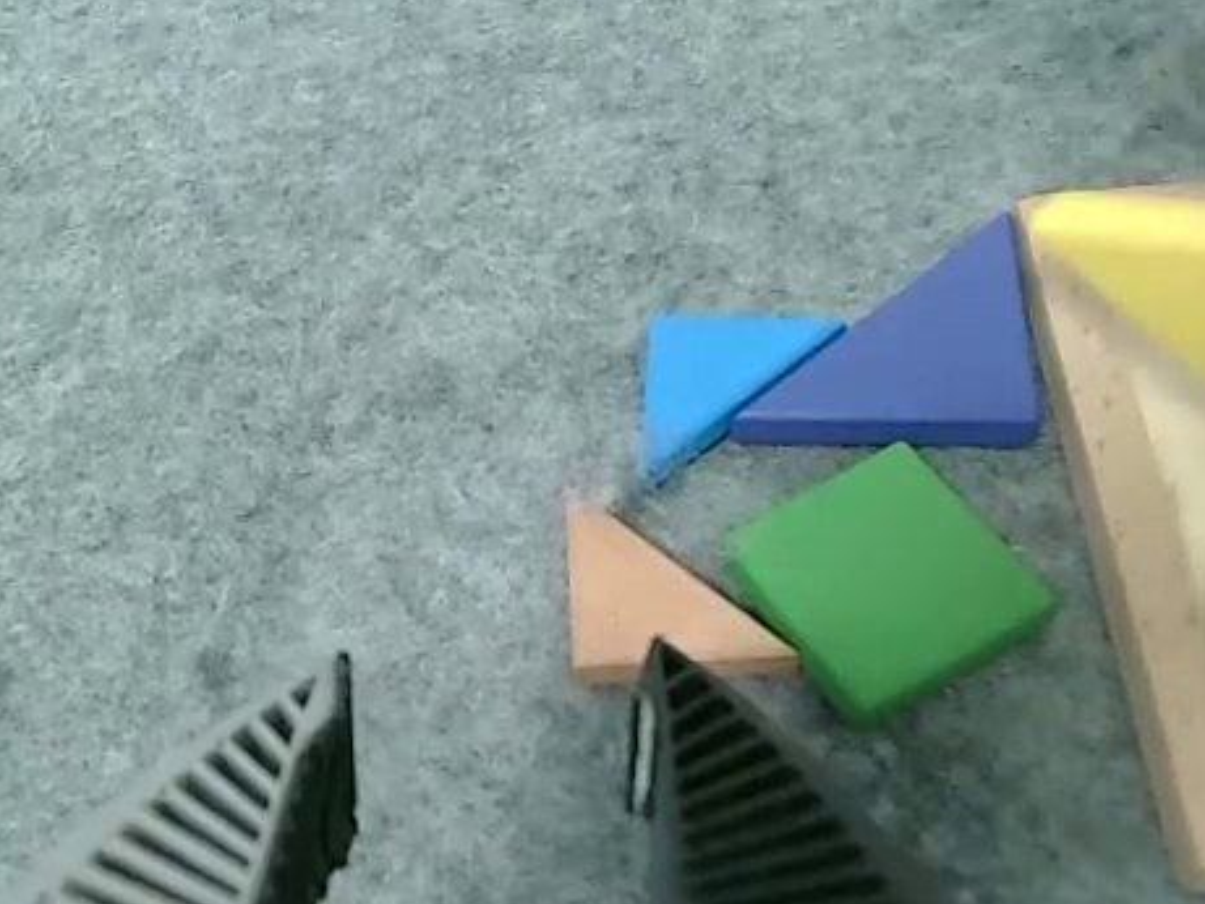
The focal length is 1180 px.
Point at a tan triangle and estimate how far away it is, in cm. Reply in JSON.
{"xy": [631, 591], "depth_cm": 17.8}
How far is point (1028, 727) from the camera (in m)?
0.167
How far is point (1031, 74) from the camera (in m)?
0.230
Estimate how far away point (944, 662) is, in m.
0.165
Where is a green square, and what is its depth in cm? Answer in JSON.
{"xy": [876, 570], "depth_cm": 17.1}
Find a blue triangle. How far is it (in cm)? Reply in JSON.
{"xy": [714, 367], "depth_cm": 19.7}
